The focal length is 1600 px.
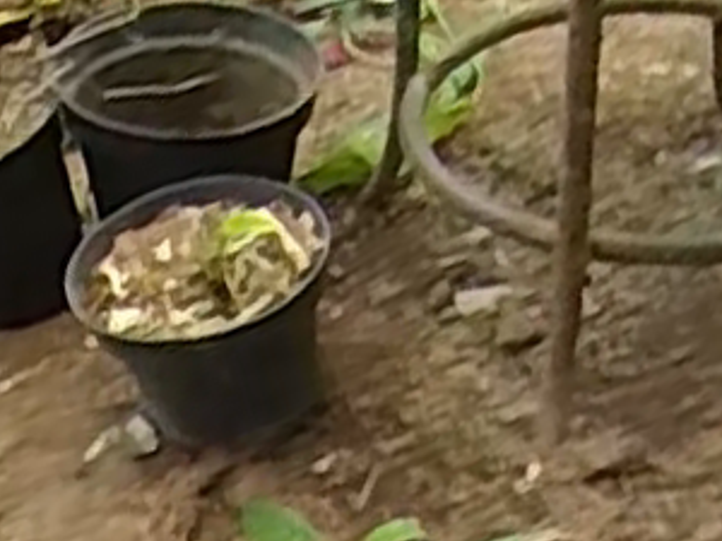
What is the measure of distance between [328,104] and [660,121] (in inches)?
9.51

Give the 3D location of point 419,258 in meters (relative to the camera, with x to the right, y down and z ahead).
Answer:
(0.038, -0.008, 1.045)

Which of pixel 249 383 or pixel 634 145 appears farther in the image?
pixel 634 145

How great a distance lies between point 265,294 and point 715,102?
450mm

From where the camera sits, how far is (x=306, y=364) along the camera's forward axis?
85.2cm

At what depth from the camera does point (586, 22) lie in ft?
2.620

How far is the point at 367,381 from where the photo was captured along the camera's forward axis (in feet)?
3.093

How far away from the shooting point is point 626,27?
1.263 metres

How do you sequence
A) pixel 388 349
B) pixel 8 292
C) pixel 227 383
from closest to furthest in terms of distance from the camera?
pixel 227 383 → pixel 388 349 → pixel 8 292

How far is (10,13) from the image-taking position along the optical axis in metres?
1.289

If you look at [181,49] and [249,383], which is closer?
[249,383]

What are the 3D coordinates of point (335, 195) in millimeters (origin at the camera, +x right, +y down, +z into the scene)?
(-18, -51, 1099)

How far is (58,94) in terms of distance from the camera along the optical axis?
102.9 cm

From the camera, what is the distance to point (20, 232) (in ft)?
3.424

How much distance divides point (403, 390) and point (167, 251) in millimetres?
161

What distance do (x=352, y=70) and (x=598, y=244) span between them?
426 mm

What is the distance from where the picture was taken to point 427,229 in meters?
1.075

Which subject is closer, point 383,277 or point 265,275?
point 265,275

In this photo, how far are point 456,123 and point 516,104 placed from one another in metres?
0.055

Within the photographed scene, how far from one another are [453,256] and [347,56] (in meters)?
0.285

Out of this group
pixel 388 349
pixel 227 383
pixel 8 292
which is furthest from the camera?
pixel 8 292

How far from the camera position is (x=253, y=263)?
34.65 inches

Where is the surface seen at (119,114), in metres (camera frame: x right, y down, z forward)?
(-0.163, -0.106, 1.075)
